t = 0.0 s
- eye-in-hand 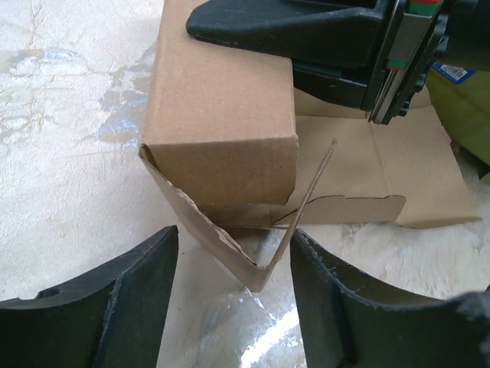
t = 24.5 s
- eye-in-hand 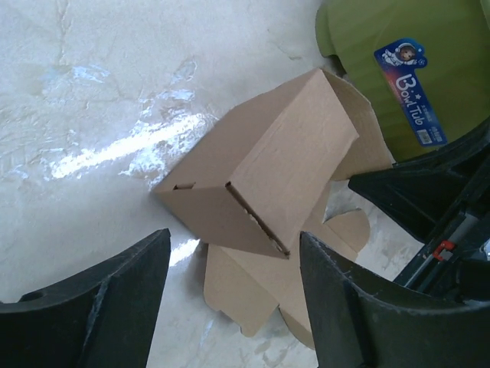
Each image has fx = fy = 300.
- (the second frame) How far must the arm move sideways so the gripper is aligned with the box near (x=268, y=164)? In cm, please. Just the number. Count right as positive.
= 1.9
